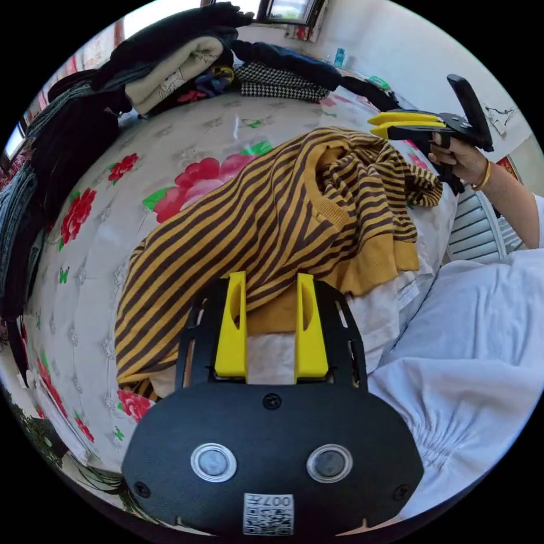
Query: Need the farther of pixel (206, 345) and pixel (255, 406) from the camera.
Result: pixel (206, 345)
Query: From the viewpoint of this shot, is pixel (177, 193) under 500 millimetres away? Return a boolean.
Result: true
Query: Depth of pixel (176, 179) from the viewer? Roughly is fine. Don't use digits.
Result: two hundred twenty-seven millimetres
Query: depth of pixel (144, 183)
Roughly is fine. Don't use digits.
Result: two hundred twenty-one millimetres
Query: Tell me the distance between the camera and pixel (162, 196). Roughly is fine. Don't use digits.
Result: two hundred nineteen millimetres
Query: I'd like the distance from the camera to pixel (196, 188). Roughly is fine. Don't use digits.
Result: two hundred twenty-six millimetres
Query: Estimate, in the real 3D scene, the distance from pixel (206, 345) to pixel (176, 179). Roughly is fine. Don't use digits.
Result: two hundred eighty-one millimetres
